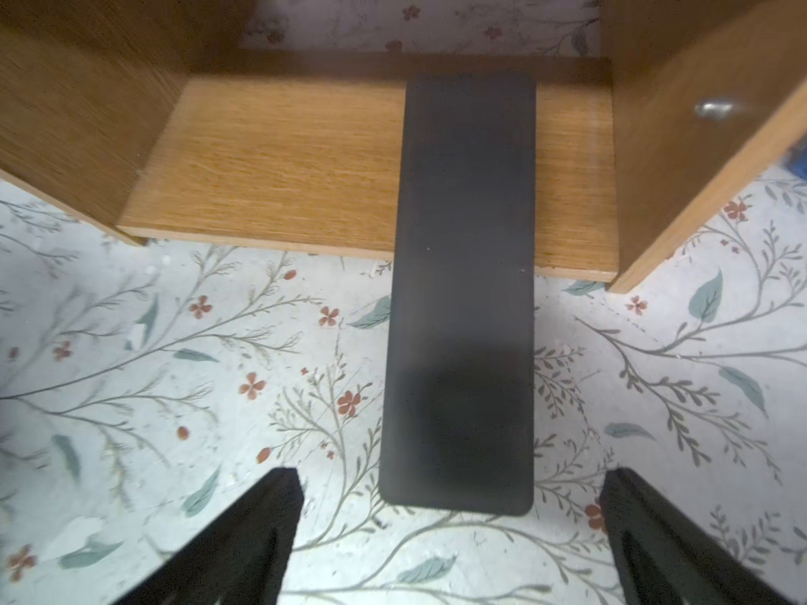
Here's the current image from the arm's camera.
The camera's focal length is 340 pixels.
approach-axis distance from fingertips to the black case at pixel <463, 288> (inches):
3.3
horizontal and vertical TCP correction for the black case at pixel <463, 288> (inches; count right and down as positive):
0.2, -0.8
